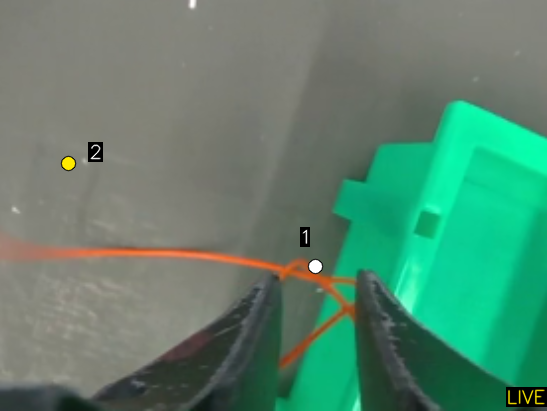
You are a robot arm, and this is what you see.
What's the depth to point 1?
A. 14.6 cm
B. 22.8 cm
B.
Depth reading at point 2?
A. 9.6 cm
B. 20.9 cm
B.
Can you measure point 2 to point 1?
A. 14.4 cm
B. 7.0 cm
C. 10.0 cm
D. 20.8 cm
C.
